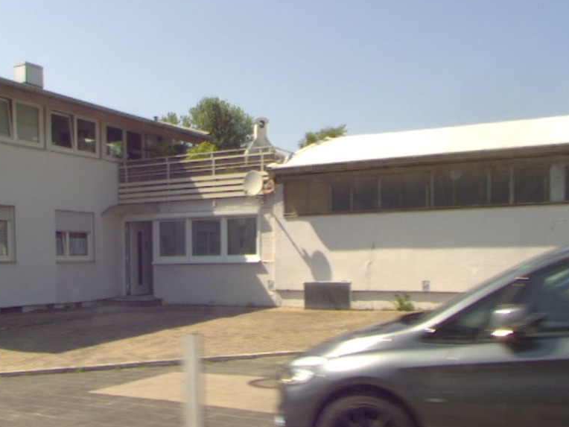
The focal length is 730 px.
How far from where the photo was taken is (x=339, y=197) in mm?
20326

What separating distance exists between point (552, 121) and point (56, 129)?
44.7 feet

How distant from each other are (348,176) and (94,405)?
12546 mm

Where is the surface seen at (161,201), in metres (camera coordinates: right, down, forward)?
(-3.57, -0.35, 20.99)

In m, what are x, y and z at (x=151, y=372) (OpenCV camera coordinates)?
(-1.77, 2.03, 9.48)

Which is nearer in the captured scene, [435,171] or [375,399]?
[375,399]

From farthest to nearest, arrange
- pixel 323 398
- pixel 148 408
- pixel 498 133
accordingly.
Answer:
pixel 498 133
pixel 148 408
pixel 323 398

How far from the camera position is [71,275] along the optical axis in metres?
19.3

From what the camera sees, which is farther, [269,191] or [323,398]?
[269,191]

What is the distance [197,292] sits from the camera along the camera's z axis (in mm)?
20386

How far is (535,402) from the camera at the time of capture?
420 cm

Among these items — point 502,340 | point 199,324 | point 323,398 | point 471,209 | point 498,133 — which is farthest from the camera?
point 498,133

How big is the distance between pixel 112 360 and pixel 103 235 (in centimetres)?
1092

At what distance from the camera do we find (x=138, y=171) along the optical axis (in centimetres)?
2133

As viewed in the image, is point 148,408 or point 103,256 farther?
point 103,256

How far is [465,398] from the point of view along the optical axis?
432 centimetres

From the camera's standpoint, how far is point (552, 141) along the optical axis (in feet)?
56.1

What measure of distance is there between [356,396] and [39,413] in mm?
3524

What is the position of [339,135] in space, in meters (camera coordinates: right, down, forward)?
(1.61, -2.29, 23.62)

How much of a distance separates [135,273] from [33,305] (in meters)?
4.27

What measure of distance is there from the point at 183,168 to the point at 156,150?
1.45m

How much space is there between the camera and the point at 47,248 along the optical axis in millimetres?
18438

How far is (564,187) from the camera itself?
16.9 meters
